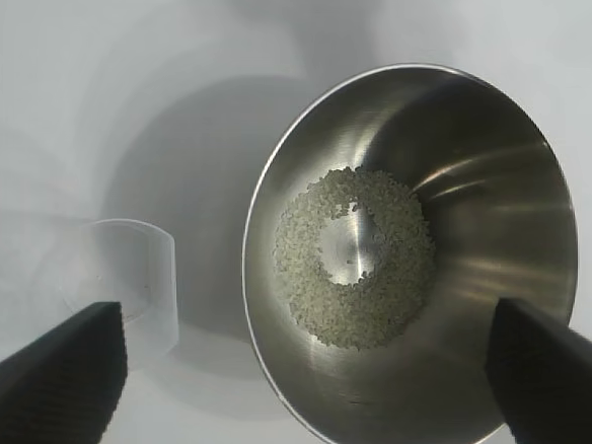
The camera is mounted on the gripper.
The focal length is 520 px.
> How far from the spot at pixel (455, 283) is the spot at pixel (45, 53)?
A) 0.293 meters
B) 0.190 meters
A) 0.293 meters
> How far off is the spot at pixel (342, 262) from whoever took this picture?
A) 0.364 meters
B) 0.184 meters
A) 0.364 meters
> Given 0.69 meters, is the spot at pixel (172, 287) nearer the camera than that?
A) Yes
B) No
A) Yes
